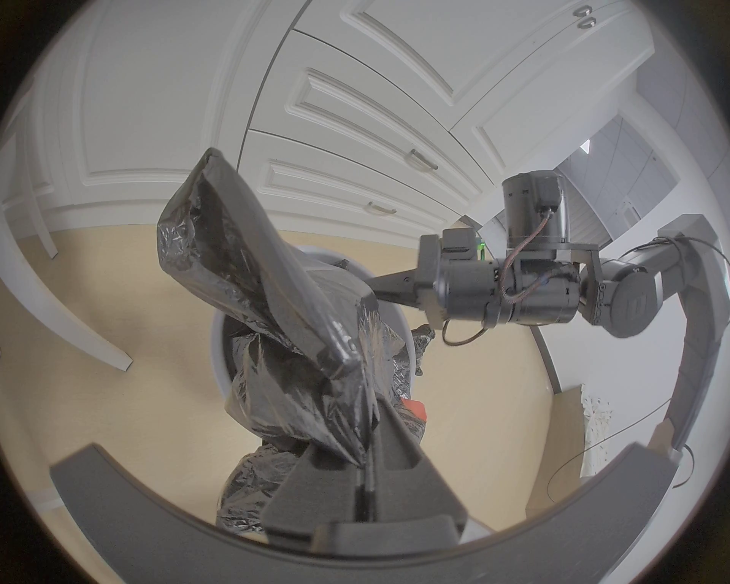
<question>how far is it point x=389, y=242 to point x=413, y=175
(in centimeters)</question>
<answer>33.0 centimetres</answer>
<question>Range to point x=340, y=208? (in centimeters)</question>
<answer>52.3 centimetres</answer>
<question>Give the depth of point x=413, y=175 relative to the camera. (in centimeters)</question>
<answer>48.3 centimetres</answer>
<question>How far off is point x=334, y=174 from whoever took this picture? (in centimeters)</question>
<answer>41.3 centimetres</answer>
